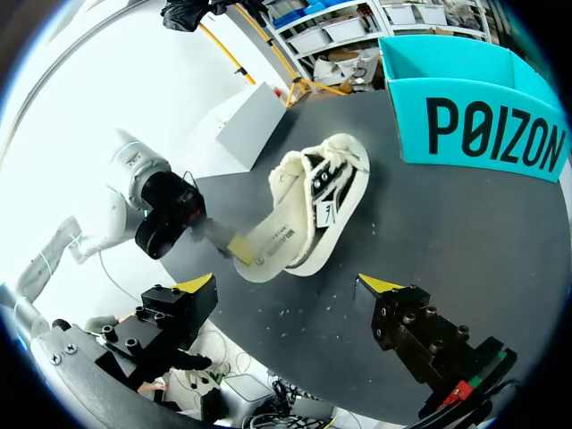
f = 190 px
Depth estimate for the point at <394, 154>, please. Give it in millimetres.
About 292 mm
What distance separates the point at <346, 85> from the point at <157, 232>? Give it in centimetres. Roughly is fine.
About 220 cm
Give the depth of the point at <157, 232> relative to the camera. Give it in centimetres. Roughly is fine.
About 20 cm
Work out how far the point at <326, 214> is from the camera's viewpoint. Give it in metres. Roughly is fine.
About 0.26 m
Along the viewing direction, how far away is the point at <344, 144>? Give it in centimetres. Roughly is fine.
About 28 cm
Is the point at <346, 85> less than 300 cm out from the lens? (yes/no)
Yes
